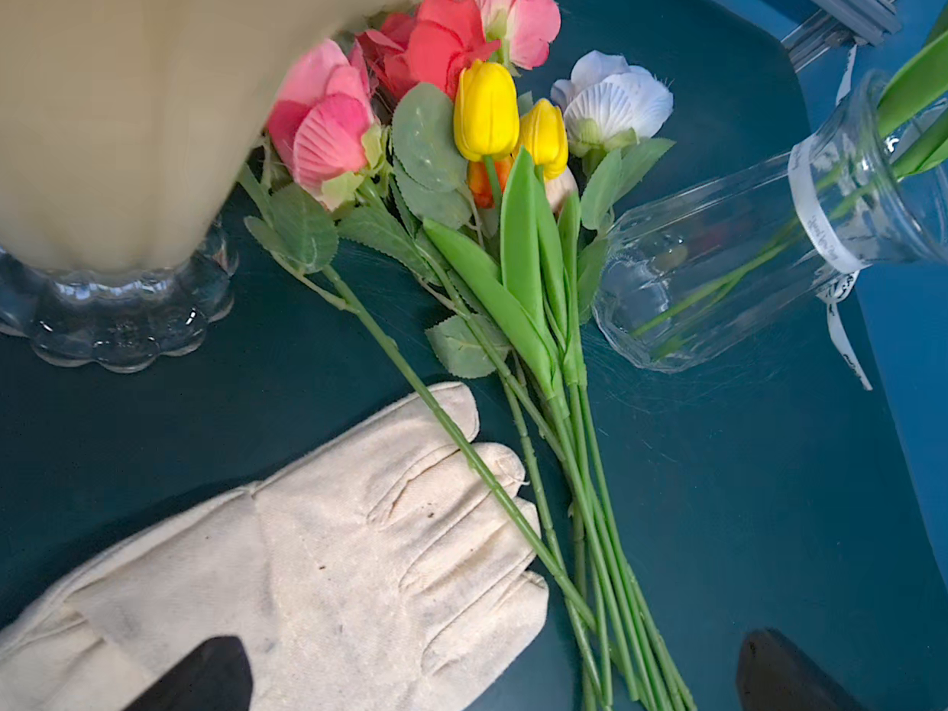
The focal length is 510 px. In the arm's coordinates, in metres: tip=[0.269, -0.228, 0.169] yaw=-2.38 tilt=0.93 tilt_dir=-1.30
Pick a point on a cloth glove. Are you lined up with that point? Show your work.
Cloth glove: pixel (357, 563)
Going straight down, the gripper lands at: (308, 569)
Error right in the image ≈ 0.020 m
Error up in the image ≈ 0.001 m
Image right, in the arm's axes = (cos(yaw), sin(yaw)) = (cos(-2.38), sin(-2.38)) = (-0.724, -0.690)
Image up, in the arm's axes = (-sin(yaw), cos(yaw)) = (0.690, -0.724)
Move = error right · image right + error up · image up = 0.020 · (-0.724, -0.690) + 0.001 · (0.690, -0.724) = (-0.014, -0.015) m
New position = tip + move = (0.269, -0.228) + (-0.014, -0.015) = (0.255, -0.243) m
Length of the move = √((-0.014)² + (-0.015)²) = 0.021 m
Lined up (within 0.02 m)? 0.021 ≥ 0.02, so no
